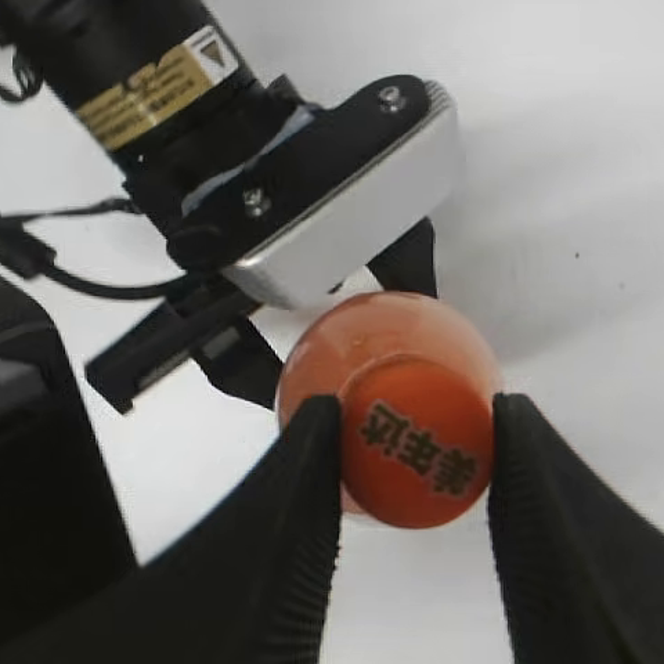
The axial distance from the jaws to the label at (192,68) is 0.116 m.
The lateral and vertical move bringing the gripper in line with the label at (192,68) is 0.064 m to the left and 0.054 m up.
